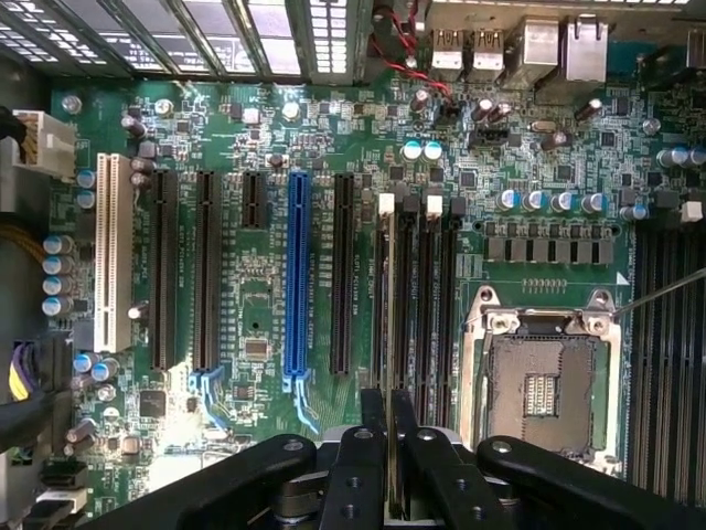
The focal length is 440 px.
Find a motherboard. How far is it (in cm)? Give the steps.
Position in the image: (288, 248)
Edge pixels: (48, 299), (634, 263)
Size in the image = √((634 - 48)² + (299 - 263)²) = 587 px
Actual size ≈ 27.1 cm
Depth = focal length × actual size / size in the image = 440 × 27.1 / 587 = 20.3 cm
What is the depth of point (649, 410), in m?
0.21
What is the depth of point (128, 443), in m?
0.20
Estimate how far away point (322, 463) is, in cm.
10.3
